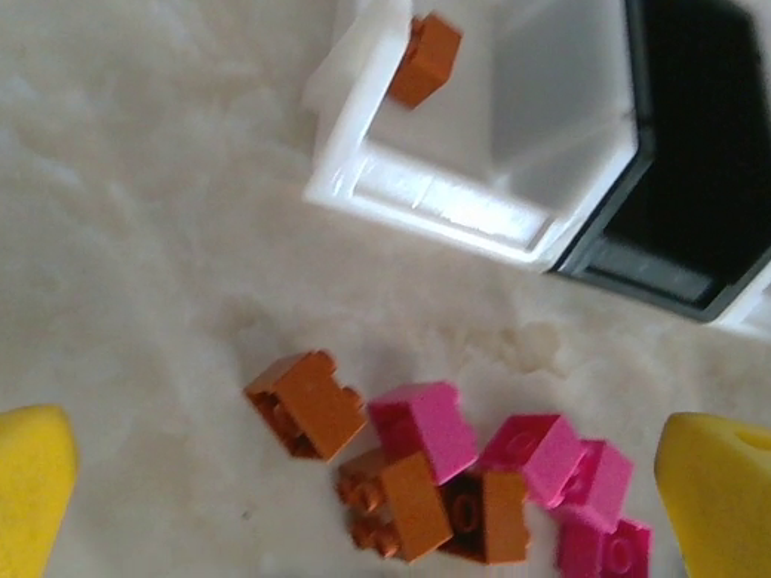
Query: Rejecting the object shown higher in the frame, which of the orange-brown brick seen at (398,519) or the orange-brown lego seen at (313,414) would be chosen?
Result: the orange-brown brick
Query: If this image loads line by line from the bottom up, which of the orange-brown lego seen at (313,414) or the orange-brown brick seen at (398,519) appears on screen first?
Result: the orange-brown brick
